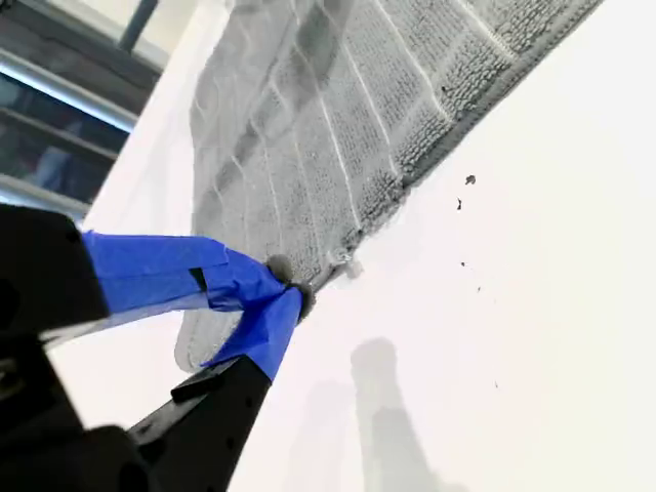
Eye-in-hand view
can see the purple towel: N
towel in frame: Y
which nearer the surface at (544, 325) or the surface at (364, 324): the surface at (544, 325)
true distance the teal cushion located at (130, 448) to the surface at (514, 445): no teal cushion in view
